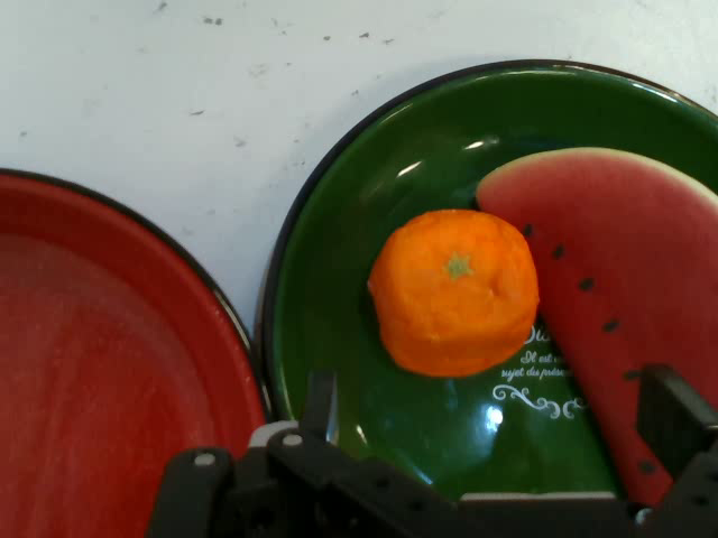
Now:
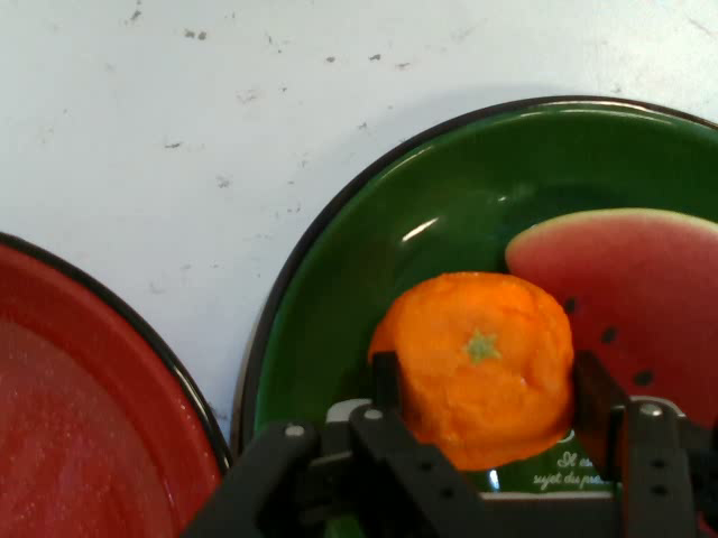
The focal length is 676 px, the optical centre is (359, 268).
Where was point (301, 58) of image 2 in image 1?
[301, 38]
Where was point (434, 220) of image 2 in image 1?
[416, 164]
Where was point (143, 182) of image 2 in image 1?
[172, 144]
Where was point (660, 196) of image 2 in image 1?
[603, 143]
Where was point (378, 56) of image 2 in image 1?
[367, 34]
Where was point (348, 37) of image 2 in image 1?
[340, 19]
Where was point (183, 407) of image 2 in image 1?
[216, 313]
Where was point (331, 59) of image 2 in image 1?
[327, 38]
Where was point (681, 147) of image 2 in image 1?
[618, 100]
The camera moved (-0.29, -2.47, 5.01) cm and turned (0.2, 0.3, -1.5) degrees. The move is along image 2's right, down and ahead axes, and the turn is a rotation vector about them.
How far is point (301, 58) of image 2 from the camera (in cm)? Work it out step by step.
In image 1: (301, 38)
Lens distortion: small
With the camera's turn undone = (301, 38) rotated by (-0.2, -0.3, 1.5) degrees = (304, 39)
Shift in y = 39 - 58 = -19 px
Pixels from centre = 39 - 268 = -229 px
Depth = (focal length × move down - pixels from centre × move ahead) / shift = (676 × (-2.47) - (-229) × 5.01) / (-19) = (-1669.72 - (-1147.29)) / (-19) = -522.43 / (-19) = 27.5 cm
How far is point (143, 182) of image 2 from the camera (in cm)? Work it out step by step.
In image 1: (172, 144)
Lens distortion: small
With the camera's turn undone = (172, 144) rotated by (-0.2, -0.3, 1.5) degrees = (172, 141)
Shift in y = 141 - 182 = -41 px
Pixels from centre = 141 - 268 = -127 px
Depth = (focal length × move down - pixels from centre × move ahead) / shift = (676 × (-2.47) - (-127) × 5.01) / (-41) = (-1669.72 - (-636.27)) / (-41) = -1033.45 / (-41) = 25.2 cm
